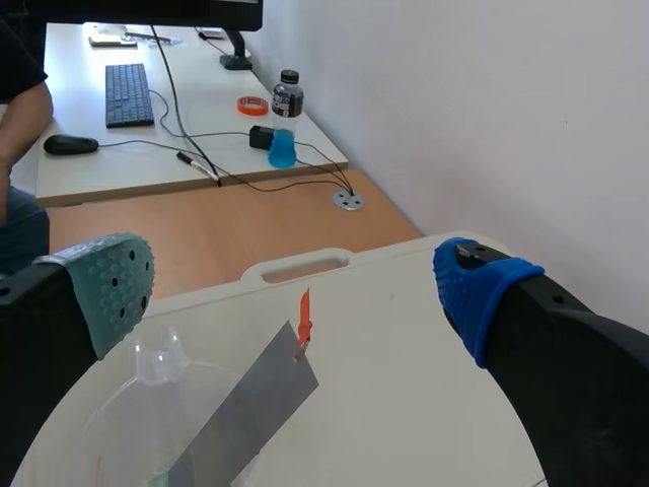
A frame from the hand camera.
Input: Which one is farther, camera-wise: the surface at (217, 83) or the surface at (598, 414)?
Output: Probably the surface at (217, 83).
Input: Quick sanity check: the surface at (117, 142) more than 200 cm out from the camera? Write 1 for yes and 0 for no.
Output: 0
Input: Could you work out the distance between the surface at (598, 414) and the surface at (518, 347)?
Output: Roughly 2.2 cm.
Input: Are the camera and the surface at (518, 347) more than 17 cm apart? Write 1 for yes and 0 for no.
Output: 0
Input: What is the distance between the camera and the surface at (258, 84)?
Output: 129.5 cm from the camera.
